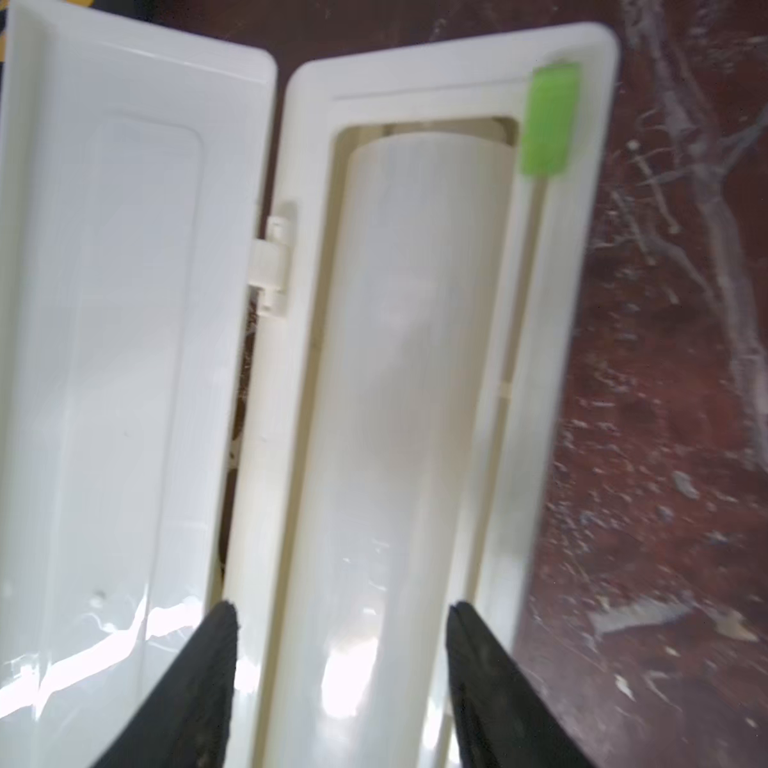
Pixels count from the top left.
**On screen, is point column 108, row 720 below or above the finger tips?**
below

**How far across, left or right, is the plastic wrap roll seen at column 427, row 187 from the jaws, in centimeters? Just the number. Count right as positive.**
2.4

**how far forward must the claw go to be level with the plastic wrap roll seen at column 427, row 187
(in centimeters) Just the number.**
7.2

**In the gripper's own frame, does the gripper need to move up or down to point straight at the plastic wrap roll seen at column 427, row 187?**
up

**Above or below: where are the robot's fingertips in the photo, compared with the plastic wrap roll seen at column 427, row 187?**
below

